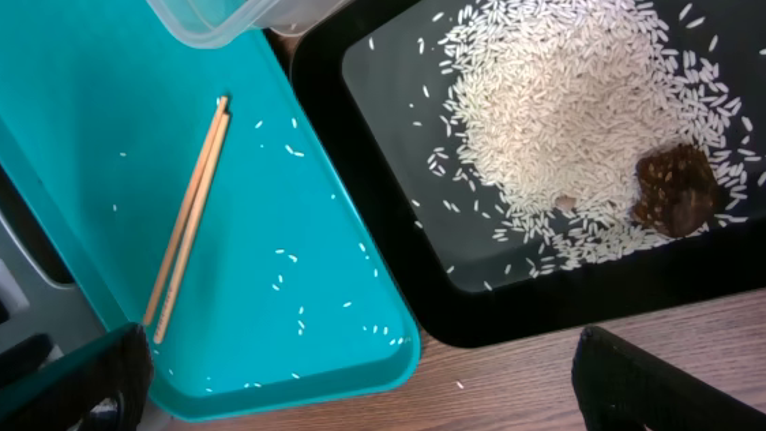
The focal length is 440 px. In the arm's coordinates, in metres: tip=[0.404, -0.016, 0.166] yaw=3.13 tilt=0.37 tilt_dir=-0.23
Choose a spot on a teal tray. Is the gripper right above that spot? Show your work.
Teal tray: pixel (81, 86)
Where the gripper would land: (471, 152)
Gap right in the picture ≈ -0.298 m
Gap up in the picture ≈ 0.021 m
Picture right, in the arm's axes = (cos(yaw), sin(yaw)) = (cos(3.13), sin(3.13)) = (-1.000, 0.012)
Picture up, in the arm's axes = (-sin(yaw), cos(yaw)) = (-0.012, -1.000)
Move = gap right · picture right + gap up · picture up = -0.298 · (-1.000, 0.012) + 0.021 · (-0.012, -1.000) = (0.298, -0.025) m
Target = tip + move = (0.404, -0.016) + (0.298, -0.025) = (0.702, -0.041) m
Distance to move = √(0.298² + (-0.025)²) = 0.299 m
Lined up (within 0.02 m)? 0.299 ≥ 0.02, so no
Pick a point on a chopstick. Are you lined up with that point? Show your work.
Chopstick: pixel (220, 101)
Where the gripper would land: (471, 152)
Gap right in the picture ≈ -0.164 m
Gap up in the picture ≈ 0.018 m
Picture right, in the arm's axes = (cos(yaw), sin(yaw)) = (cos(3.13), sin(3.13)) = (-1.000, 0.012)
Picture up, in the arm's axes = (-sin(yaw), cos(yaw)) = (-0.012, -1.000)
Move = gap right · picture right + gap up · picture up = -0.164 · (-1.000, 0.012) + 0.018 · (-0.012, -1.000) = (0.164, -0.020) m
Target = tip + move = (0.404, -0.016) + (0.164, -0.020) = (0.568, -0.036) m
Distance to move = √(0.164² + (-0.020)²) = 0.165 m
Lined up (within 0.02 m)? 0.165 ≥ 0.02, so no
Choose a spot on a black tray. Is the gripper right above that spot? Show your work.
Black tray: pixel (735, 261)
Where the gripper would land: (471, 152)
Gap right in the picture ≈ 0.127 m
Gap up in the picture ≈ -0.039 m
Picture right, in the arm's axes = (cos(yaw), sin(yaw)) = (cos(3.13), sin(3.13)) = (-1.000, 0.012)
Picture up, in the arm's axes = (-sin(yaw), cos(yaw)) = (-0.012, -1.000)
Move = gap right · picture right + gap up · picture up = 0.127 · (-1.000, 0.012) + (-0.039) · (-0.012, -1.000) = (-0.127, 0.041) m
Target = tip + move = (0.404, -0.016) + (-0.127, 0.041) = (0.277, 0.025) m
Distance to move = √((-0.127)² + 0.041²) = 0.133 m
Lined up (within 0.02 m)? 0.133 ≥ 0.02, so no
